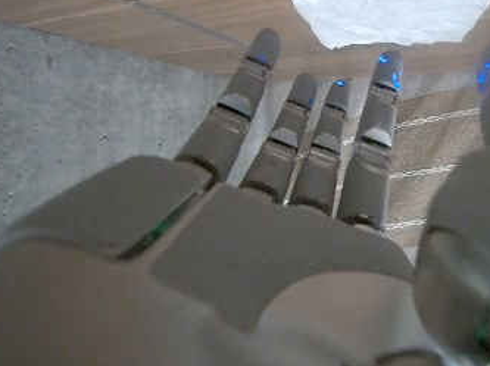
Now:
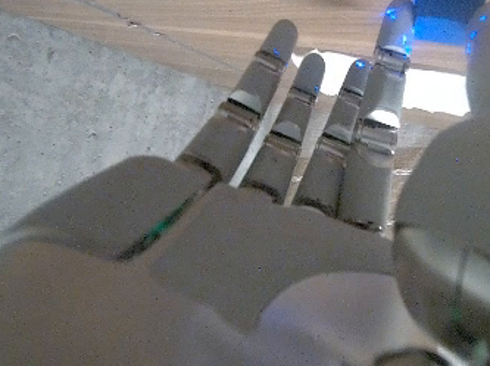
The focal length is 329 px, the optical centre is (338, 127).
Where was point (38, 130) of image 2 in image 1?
[52, 137]
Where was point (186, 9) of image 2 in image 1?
out of view
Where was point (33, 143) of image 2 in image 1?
[49, 151]
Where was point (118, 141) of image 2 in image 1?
[130, 141]
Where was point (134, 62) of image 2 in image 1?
[131, 60]
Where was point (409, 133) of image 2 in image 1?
[409, 84]
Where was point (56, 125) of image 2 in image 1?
[68, 131]
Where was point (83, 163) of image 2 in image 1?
[100, 166]
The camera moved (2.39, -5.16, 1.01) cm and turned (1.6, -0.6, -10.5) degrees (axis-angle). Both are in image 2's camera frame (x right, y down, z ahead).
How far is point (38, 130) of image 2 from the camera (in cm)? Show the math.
Match in image 1: (52, 137)
Lens distortion: small
With the camera's turn undone = (52, 137) rotated by (-1.6, 0.6, 10.5) degrees = (60, 95)
Parallax in y = 95 - 130 = -35 px
Pixels from centre = 95 - 127 = -32 px
Depth = (focal length · move down - pixels from centre · move ahead) / parallax = (329 · (-5.16) - (-32) · 1.01) / (-35) = (-1697.64 - (-32.32)) / (-35) = -1665.32 / (-35) = 47.6 cm
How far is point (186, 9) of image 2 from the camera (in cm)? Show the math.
Match in image 1: out of view, so can't triangulate
Estimated depth ≈ 26.6 cm
